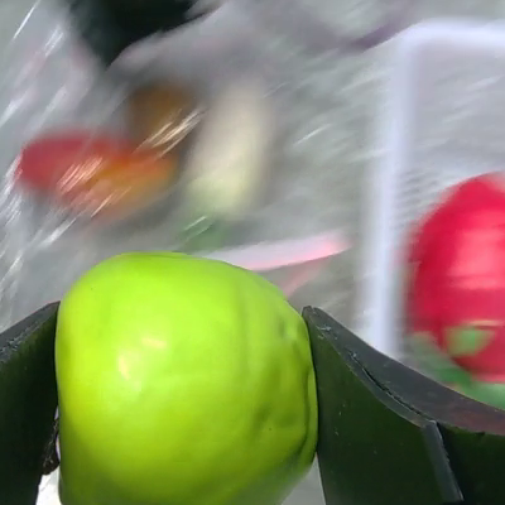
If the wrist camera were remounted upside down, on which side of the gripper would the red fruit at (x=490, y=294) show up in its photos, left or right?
left
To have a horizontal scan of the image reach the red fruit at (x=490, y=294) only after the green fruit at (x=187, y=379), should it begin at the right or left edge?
left
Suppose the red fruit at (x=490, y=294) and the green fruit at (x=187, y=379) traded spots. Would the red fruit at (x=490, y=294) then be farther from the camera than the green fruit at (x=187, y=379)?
no
